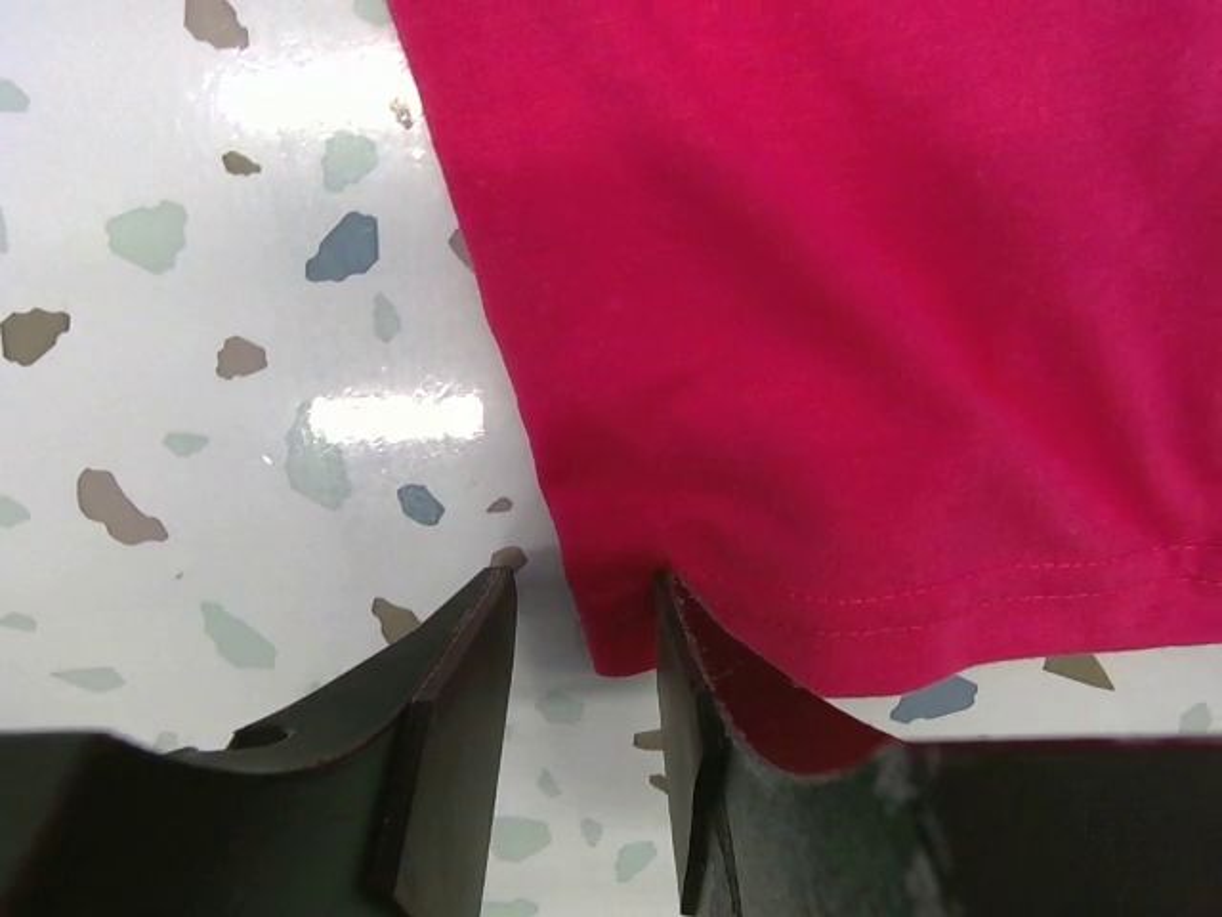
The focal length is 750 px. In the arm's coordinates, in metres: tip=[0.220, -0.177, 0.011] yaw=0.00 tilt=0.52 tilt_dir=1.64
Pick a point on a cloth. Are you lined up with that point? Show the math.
Cloth: pixel (850, 281)
Where the gripper would land: (582, 586)
Offset right in the image ≈ 0.047 m
Offset up in the image ≈ 0.060 m
Image right, in the arm's axes = (cos(yaw), sin(yaw)) = (cos(0.00), sin(0.00)) = (1.000, 0.000)
Image up, in the arm's axes = (-sin(yaw), cos(yaw)) = (0.000, 1.000)
Move = offset right × image right + offset up × image up = 0.047 × (1.000, 0.000) + 0.060 × (0.000, 1.000) = (0.047, 0.060) m
Target = tip + move = (0.220, -0.177) + (0.047, 0.060) = (0.267, -0.117) m
Distance to move = √(0.047² + 0.060²) = 0.076 m
Lined up (within 0.02 m)? 0.076 ≥ 0.02, so no
